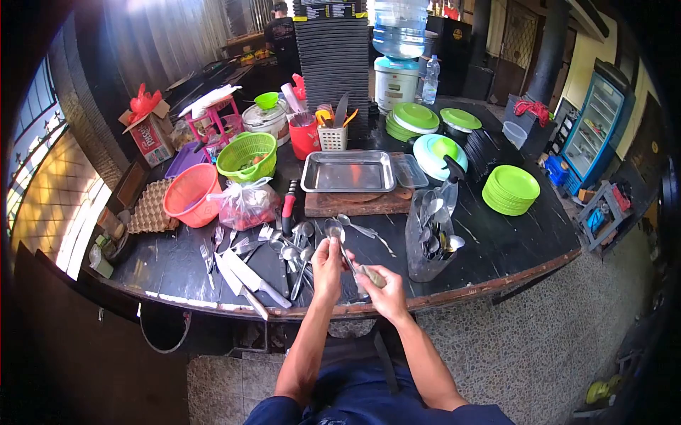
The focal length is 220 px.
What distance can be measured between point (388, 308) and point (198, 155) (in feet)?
3.996

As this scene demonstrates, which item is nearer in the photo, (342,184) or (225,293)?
(225,293)

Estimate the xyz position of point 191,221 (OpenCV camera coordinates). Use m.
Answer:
(-0.548, 0.037, 0.649)

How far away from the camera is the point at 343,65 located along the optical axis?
68.9 centimetres

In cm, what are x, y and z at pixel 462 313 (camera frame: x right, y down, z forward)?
(82.4, 70.2, 121.2)

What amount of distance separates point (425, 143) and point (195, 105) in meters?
0.943

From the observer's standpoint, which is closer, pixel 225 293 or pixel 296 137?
pixel 225 293

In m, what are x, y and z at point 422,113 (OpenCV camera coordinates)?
(0.376, -0.462, 0.909)

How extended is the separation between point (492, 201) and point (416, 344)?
58.7 cm

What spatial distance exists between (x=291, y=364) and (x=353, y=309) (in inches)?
9.12

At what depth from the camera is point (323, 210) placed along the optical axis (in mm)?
696

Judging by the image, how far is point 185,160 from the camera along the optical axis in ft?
3.243

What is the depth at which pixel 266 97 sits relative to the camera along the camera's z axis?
835 millimetres

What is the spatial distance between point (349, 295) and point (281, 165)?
695 millimetres

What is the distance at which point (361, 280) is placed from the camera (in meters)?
0.426

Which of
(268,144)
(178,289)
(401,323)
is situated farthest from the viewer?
(268,144)

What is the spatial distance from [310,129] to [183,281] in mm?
733

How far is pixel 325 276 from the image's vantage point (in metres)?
0.403

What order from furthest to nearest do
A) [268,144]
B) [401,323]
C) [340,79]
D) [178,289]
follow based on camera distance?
[268,144] > [340,79] > [178,289] > [401,323]

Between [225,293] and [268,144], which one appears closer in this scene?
[225,293]

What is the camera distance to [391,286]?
0.406m

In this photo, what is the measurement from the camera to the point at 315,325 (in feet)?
1.239

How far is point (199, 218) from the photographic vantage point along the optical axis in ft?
2.145
